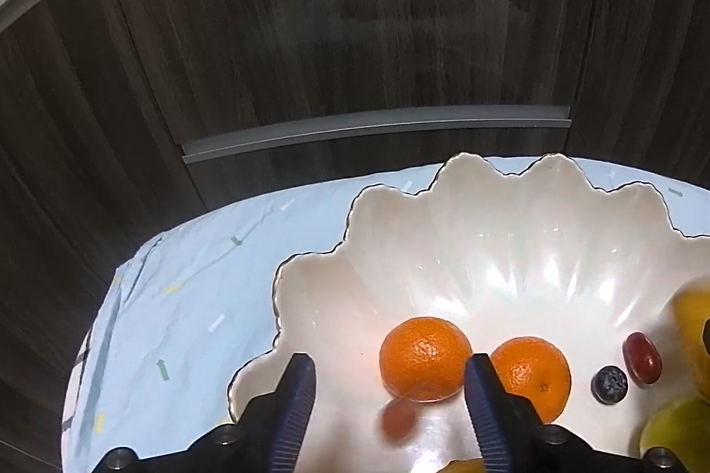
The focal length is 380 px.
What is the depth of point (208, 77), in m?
0.40
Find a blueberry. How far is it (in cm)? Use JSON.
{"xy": [610, 383], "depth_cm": 17.5}
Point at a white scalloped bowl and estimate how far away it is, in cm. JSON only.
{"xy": [518, 229], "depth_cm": 22.0}
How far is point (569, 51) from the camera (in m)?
0.40
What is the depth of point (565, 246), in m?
0.22
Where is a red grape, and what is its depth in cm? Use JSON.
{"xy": [642, 355], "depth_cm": 18.1}
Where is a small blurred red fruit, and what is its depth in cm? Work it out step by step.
Pixel: (397, 417)
Edge pixels: (379, 416), (417, 428)
Size in the image = √((417 - 379)² + (428 - 416)²) = 40 px
True size ≈ 2.0 cm
Distance = focal length × true size / size in the image = 380 × 2.0 / 40 = 19.0 cm
